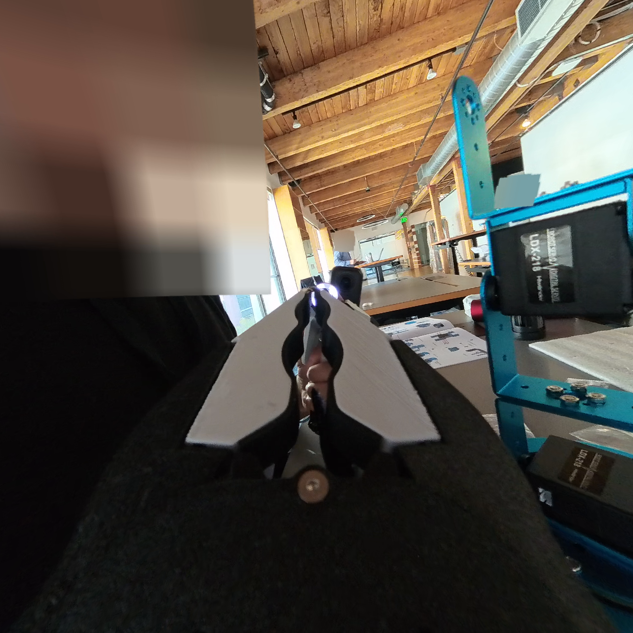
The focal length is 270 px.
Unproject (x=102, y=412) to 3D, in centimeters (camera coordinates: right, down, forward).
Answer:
(-16.3, 7.4, 20.3)

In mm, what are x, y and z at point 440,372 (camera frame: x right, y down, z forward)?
(231, 103, 493)

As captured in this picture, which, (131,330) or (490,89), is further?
(490,89)

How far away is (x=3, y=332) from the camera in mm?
165

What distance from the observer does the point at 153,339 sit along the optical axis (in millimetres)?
261

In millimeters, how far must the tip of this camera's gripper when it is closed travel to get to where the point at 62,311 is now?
198

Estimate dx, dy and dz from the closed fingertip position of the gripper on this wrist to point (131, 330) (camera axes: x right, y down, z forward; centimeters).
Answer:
(-16.8, 2.8, 9.0)

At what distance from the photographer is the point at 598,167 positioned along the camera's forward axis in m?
4.41

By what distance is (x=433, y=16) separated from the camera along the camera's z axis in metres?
2.96

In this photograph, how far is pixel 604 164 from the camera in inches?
169.57

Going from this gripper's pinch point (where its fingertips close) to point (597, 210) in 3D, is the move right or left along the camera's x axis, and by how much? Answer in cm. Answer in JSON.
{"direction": "right", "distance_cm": 10.1}

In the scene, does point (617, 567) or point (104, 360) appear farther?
point (104, 360)

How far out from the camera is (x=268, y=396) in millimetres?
75

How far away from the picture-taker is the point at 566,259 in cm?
10.4

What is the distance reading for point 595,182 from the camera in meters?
0.09

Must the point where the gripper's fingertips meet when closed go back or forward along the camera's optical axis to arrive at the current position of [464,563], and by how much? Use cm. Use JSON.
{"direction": "back", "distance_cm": 11.0}

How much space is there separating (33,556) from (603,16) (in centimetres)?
636.6

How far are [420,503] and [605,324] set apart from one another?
28.86 inches

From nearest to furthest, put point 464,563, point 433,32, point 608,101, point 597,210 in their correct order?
point 464,563, point 597,210, point 433,32, point 608,101

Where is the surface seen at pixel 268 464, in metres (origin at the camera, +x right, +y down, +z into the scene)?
(-0.013, 0.040, 0.073)

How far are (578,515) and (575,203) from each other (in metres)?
0.14

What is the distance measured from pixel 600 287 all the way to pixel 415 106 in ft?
17.84

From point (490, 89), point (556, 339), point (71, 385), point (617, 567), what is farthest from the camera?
point (490, 89)

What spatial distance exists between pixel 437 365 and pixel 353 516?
0.53 m

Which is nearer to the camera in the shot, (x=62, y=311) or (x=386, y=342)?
(x=386, y=342)

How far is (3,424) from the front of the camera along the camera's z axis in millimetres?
152

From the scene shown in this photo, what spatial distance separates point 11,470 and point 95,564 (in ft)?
0.59
